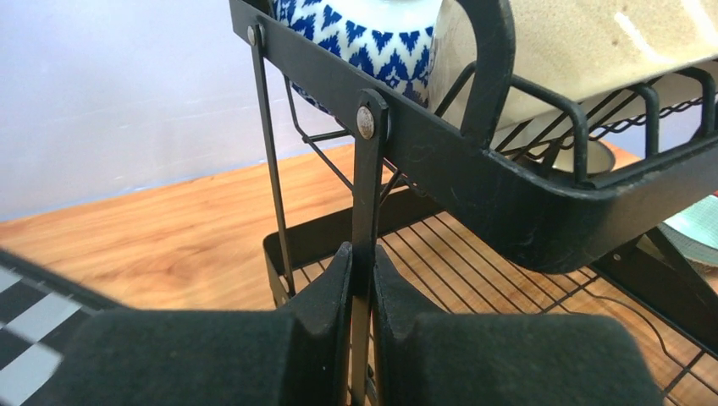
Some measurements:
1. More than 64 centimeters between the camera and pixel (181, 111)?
No.
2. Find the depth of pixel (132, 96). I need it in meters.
0.393
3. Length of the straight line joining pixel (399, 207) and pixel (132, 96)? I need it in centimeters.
31.4
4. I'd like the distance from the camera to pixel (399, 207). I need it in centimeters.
39.5
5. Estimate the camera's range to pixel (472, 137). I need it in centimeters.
7.2
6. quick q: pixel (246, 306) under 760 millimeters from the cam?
Yes.
